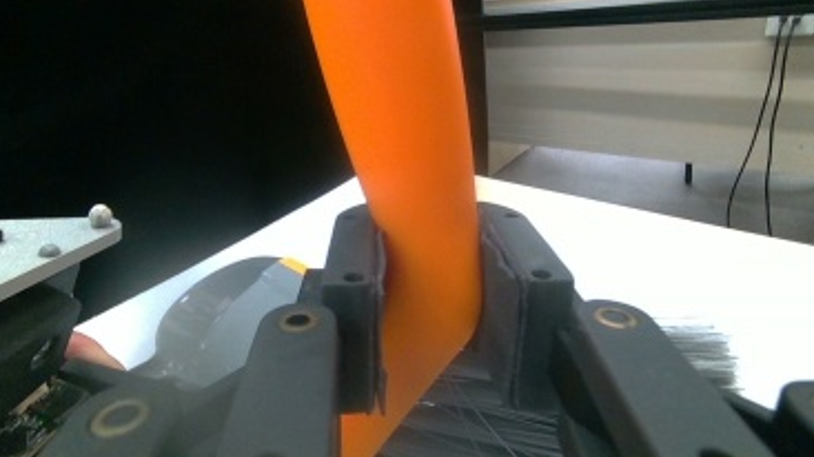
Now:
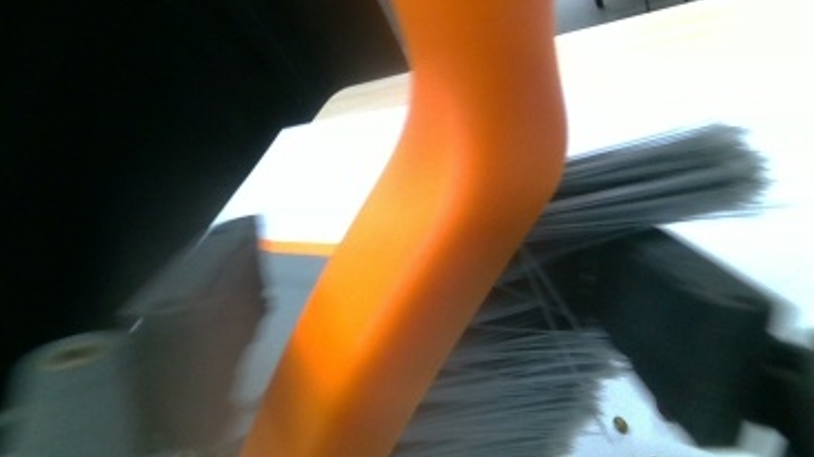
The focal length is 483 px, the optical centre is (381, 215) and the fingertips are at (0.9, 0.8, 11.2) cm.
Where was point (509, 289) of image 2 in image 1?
[446, 409]
